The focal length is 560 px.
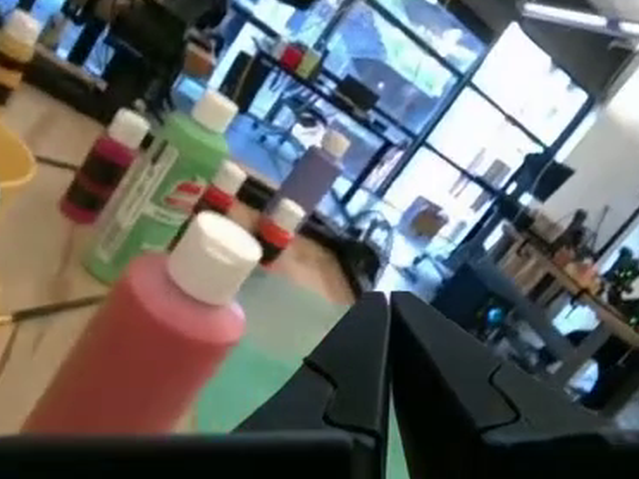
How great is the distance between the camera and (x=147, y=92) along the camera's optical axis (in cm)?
71.1

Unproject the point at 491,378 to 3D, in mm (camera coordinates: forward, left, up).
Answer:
(70, -22, -17)

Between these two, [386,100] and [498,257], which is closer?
[498,257]

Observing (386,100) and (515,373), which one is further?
(386,100)

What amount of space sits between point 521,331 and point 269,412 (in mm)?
3911

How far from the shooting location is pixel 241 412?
39.7 centimetres

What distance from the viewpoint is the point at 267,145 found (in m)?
4.99

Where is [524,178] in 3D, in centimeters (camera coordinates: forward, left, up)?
(418.9, -157.0, 46.8)

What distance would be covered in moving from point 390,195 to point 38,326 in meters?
5.13

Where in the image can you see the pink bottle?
(152,359)

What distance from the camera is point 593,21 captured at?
14.348ft

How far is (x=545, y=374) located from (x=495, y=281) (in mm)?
648

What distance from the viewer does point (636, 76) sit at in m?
4.74

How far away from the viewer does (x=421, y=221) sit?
5406mm

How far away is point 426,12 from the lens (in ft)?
15.40

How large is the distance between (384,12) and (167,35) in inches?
173.99

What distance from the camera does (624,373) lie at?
3.31 meters

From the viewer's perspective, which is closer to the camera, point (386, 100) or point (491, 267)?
point (491, 267)
